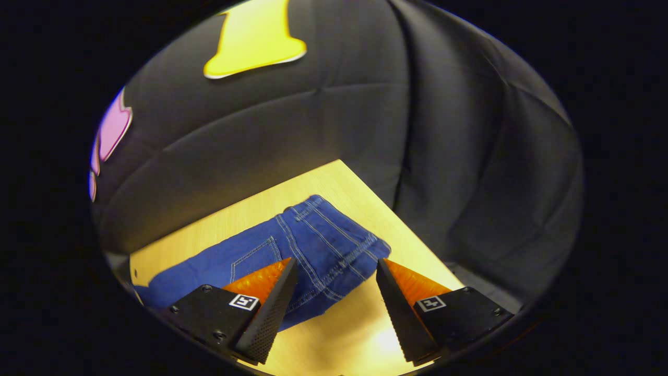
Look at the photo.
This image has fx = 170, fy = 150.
How far into the scene is pixel 241,288, counting from the camera? Answer in cm.
Answer: 7.7
